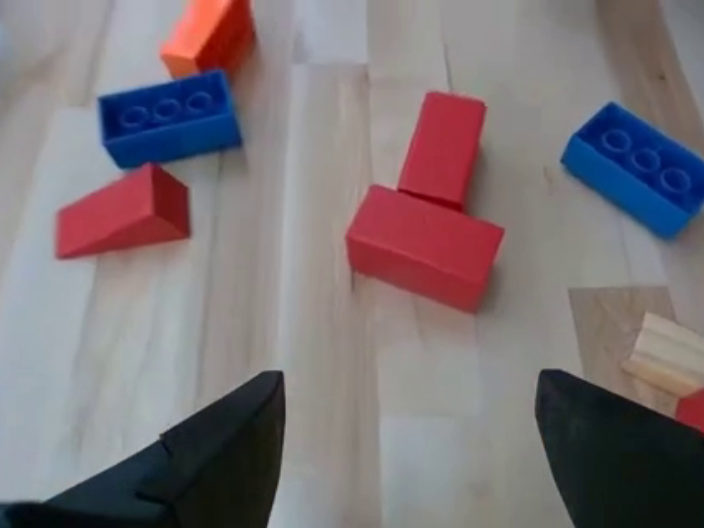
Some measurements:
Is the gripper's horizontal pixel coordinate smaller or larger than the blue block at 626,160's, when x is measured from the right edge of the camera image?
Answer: larger
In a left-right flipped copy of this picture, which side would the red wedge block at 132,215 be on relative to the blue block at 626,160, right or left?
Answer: right
